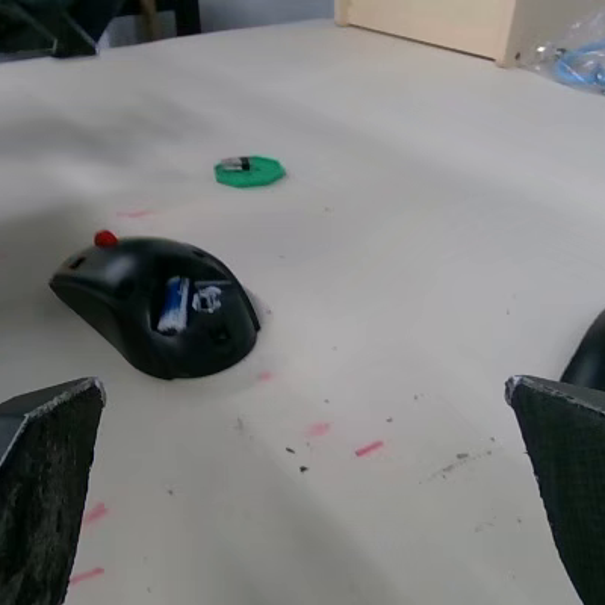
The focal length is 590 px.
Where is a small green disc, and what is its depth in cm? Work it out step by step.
Location: (265, 170)
Edges: (215, 171), (285, 171)
Span in the image = 285 - 215 = 70 px
Real span: about 4.7 cm
Depth = focal length * real span / span in the image = 590 * 4.7 / 70 = 39.6 cm
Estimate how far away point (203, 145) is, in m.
0.453
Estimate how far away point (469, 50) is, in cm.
65.9
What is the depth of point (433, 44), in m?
0.706
